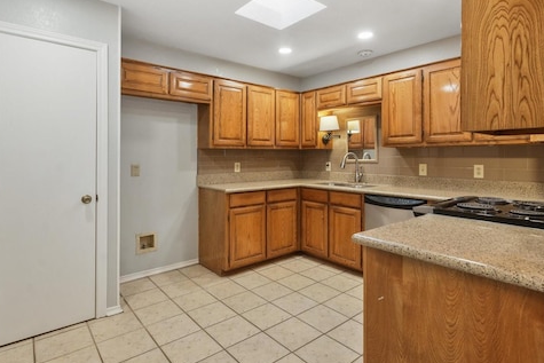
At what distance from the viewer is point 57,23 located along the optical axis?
216cm

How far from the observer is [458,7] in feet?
7.58

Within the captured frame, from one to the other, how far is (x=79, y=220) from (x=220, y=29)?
1.93 metres

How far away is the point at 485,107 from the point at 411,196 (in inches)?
68.3

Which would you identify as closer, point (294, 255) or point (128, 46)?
point (128, 46)

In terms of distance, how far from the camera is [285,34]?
289 centimetres

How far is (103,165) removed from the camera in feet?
7.82

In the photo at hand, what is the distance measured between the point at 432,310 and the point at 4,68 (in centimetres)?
267

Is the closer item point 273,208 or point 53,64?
point 53,64

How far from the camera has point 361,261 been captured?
3.11 metres

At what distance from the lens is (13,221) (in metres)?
2.09

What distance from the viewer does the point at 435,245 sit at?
3.50 feet

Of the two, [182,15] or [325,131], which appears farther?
[325,131]

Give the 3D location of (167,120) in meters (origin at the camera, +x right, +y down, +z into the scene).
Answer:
(-1.12, -0.66, 3.40)

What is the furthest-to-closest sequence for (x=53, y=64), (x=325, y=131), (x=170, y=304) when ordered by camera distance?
(x=325, y=131) → (x=170, y=304) → (x=53, y=64)

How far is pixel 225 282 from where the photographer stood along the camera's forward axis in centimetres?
314

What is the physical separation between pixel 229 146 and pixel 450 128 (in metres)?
2.24

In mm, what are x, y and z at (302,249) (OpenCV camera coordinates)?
(376, 798, 3816)

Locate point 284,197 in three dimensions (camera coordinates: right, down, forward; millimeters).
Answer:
(151, 177, 3663)

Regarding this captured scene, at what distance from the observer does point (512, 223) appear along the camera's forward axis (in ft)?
4.38

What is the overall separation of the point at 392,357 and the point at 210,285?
218 centimetres

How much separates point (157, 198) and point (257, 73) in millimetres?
1948

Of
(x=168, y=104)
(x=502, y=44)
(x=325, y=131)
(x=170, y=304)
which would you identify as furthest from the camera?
(x=325, y=131)
